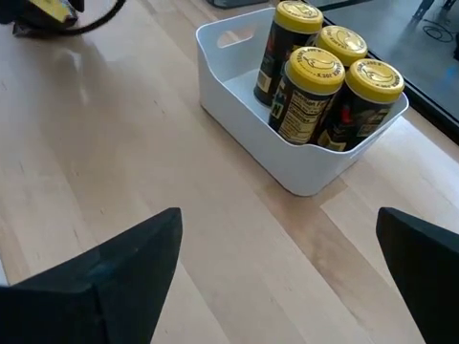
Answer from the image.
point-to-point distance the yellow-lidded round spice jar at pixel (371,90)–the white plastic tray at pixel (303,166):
8 cm
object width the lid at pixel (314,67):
5 cm
